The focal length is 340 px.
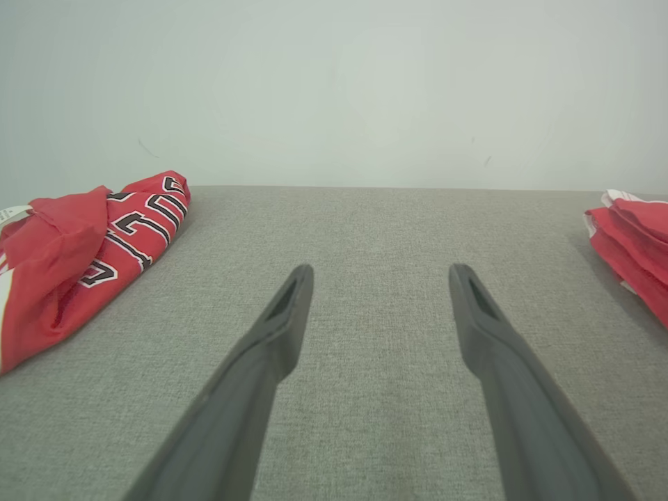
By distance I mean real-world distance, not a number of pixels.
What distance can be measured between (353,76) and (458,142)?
20.6 cm

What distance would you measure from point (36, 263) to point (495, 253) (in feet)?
1.159

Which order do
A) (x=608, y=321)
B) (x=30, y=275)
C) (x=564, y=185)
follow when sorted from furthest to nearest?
(x=564, y=185)
(x=30, y=275)
(x=608, y=321)

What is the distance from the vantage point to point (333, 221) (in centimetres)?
36.2

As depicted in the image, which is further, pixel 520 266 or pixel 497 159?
pixel 497 159

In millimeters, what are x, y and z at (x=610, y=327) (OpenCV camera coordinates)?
(198, 55, 210)

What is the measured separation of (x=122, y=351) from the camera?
23.5cm

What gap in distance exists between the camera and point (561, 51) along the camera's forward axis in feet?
1.599

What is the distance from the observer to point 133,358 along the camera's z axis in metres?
0.228

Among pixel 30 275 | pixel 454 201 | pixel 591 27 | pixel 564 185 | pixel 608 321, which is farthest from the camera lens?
pixel 564 185

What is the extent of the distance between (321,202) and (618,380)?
333mm

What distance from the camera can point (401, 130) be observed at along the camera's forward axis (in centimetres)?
56.6

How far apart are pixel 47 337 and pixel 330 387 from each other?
192 mm

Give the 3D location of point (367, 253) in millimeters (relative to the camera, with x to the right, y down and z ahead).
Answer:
(31, 3, 301)

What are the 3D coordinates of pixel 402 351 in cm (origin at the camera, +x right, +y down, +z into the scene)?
(4.5, 6.6, 21.1)

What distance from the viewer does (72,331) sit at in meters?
0.246

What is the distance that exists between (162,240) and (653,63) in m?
0.757

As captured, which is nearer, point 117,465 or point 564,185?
point 117,465

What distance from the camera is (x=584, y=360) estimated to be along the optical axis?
7.59 inches

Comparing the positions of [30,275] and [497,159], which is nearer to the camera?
[30,275]

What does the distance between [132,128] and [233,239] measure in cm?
40.0

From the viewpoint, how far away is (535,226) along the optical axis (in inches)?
12.99

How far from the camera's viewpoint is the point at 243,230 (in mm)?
356
